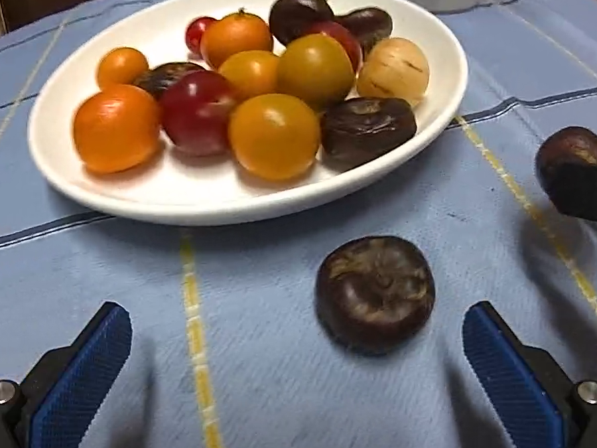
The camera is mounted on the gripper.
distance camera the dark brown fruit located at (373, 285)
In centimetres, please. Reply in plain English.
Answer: Relative to the camera, the dark brown fruit located at (373, 285) sits at a depth of 13.0 cm.
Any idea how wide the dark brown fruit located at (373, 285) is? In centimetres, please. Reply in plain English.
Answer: The true width of the dark brown fruit located at (373, 285) is 4.0 cm.
